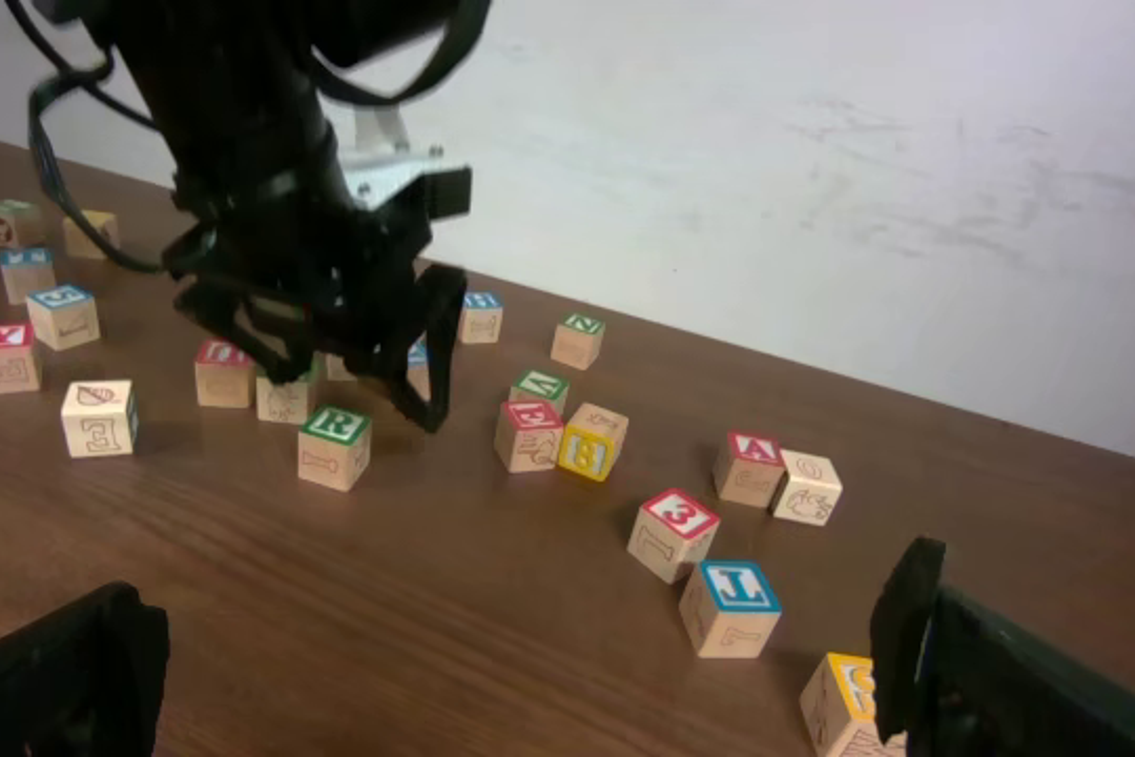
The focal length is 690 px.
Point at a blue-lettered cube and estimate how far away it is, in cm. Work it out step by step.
Location: (64, 316)
Edges: (57, 289), (71, 346)
Span in the image = √((71 - 57)² + (346 - 289)²) = 59 px
Real span ≈ 3.8 cm
Depth = focal length × real span / span in the image = 690 × 3.8 / 59 = 44.4 cm
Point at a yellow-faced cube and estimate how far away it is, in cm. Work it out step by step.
Location: (597, 430)
Edges: (581, 475), (603, 409)
Span in the image = √((603 - 581)² + (475 - 409)²) = 70 px
Real span ≈ 4.2 cm
Depth = focal length × real span / span in the image = 690 × 4.2 / 70 = 41.4 cm
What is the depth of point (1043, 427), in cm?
54.9
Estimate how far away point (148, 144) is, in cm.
73.5
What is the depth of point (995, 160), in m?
0.488
